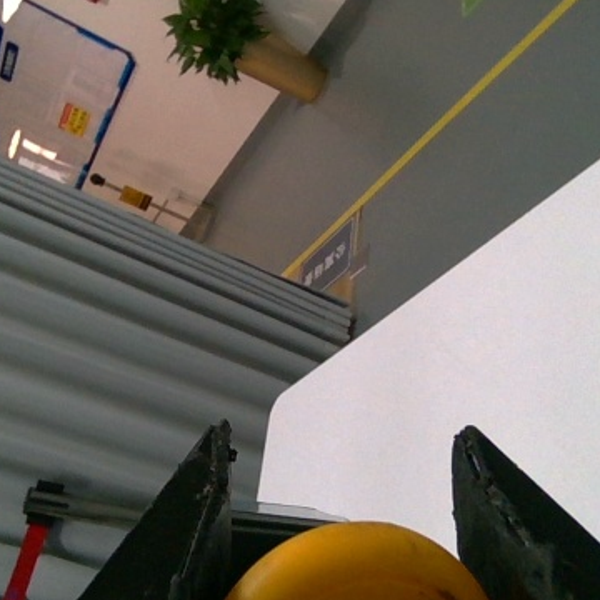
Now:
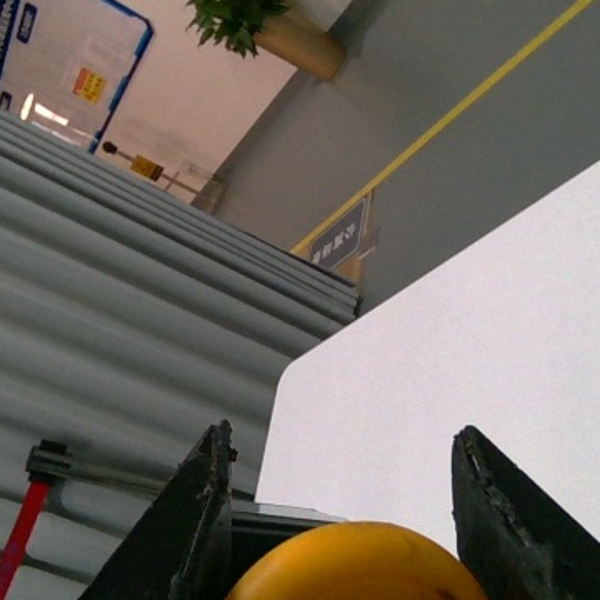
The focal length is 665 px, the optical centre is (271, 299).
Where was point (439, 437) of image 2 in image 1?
[433, 466]
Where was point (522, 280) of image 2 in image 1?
[507, 301]
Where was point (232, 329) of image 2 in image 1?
[227, 356]
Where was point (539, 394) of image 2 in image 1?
[530, 418]
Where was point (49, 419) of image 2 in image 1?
[45, 459]
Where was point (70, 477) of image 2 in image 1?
[69, 517]
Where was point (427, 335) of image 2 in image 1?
[416, 361]
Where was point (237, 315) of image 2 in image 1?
[231, 342]
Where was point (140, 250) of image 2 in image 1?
[130, 283]
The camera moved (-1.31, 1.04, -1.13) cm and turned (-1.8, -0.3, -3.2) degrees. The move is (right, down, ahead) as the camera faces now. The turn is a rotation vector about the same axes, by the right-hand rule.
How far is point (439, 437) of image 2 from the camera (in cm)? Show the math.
Same point in image 1: (433, 466)
Lens distortion: small
With the camera's turn undone = (433, 466) rotated by (1.8, 0.3, 3.2) degrees = (427, 453)
Parallax in y = 453 - 437 = 16 px
Pixels from centre = 453 - 299 = 154 px
Depth = (focal length * move down - pixels from centre * move ahead) / parallax = (665 * 1.04 - 154 * (-1.13)) / 16 = (691.6 - (-174.02)) / 16 = 865.62 / 16 = 54.1 cm
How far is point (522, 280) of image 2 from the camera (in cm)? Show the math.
Same point in image 1: (507, 301)
Lens distortion: small
With the camera's turn undone = (507, 301) rotated by (1.8, 0.3, 3.2) degrees = (511, 293)
Parallax in y = 293 - 280 = 13 px
Pixels from centre = 293 - 299 = -6 px
Depth = (focal length * move down - pixels from centre * move ahead) / parallax = (665 * 1.04 - (-6) * (-1.13)) / 13 = (691.6 - 6.78) / 13 = 684.82 / 13 = 52.7 cm
